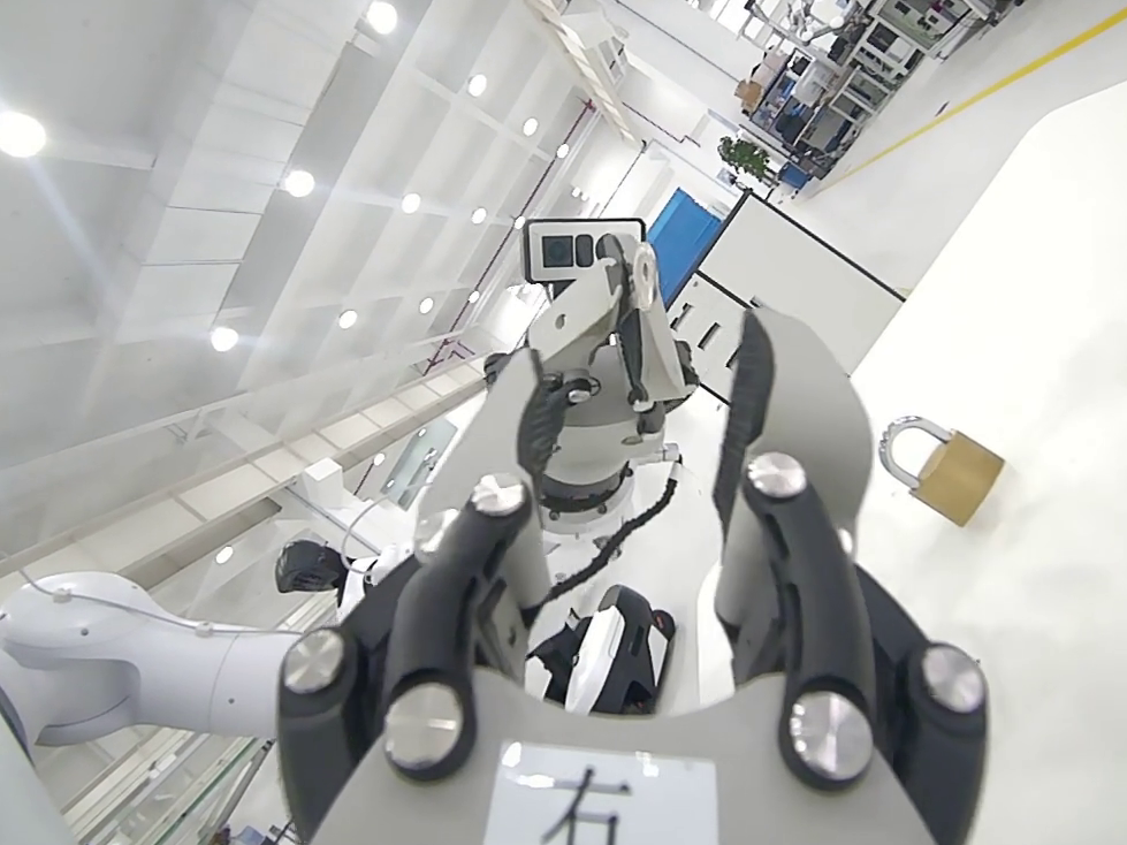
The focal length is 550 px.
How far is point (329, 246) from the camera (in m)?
4.305
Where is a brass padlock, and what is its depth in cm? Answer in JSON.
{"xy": [959, 472], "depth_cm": 29.1}
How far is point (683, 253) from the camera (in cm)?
218.0
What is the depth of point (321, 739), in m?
0.061
